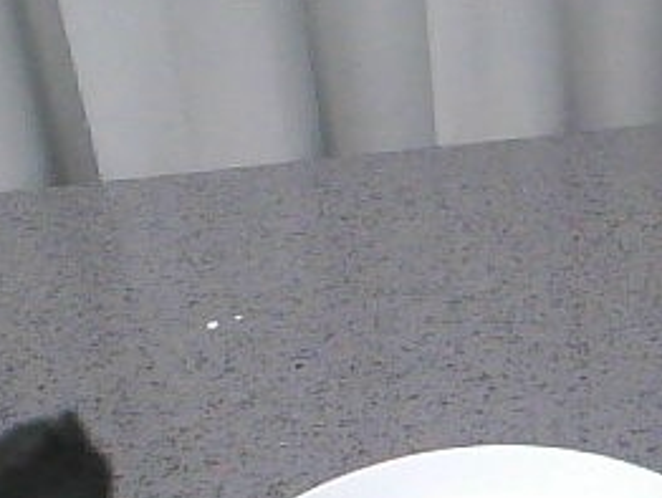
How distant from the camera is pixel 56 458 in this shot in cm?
10.5

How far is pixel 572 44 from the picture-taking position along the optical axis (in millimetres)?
709

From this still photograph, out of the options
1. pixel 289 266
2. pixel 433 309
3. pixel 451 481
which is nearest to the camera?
pixel 451 481

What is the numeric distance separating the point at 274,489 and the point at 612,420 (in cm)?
12.7

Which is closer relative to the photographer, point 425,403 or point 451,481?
point 451,481

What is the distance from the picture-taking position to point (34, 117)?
73.8cm

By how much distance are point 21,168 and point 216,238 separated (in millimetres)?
158

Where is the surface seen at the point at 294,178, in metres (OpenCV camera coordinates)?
(-0.021, -0.040, 0.710)

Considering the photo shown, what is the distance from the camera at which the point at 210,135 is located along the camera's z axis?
727 mm

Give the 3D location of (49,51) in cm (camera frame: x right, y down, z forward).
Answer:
(-15.9, -11.2, 72.9)

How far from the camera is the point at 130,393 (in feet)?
1.716

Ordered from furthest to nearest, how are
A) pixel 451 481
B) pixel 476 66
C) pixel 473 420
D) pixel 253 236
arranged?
pixel 476 66 → pixel 253 236 → pixel 473 420 → pixel 451 481

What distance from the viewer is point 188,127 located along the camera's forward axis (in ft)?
2.379

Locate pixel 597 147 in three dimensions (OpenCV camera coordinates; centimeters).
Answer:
(15.1, -5.7, 69.1)

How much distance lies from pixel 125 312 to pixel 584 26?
31.0 centimetres

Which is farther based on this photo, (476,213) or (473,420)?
(476,213)

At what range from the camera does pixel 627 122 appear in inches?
28.50

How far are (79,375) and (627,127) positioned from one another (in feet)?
1.150

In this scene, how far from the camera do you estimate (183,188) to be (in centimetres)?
72.1

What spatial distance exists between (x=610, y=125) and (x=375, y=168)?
0.145 m

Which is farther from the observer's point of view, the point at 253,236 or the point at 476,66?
the point at 476,66

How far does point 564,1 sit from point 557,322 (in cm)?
24.7

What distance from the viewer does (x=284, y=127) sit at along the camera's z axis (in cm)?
72.3
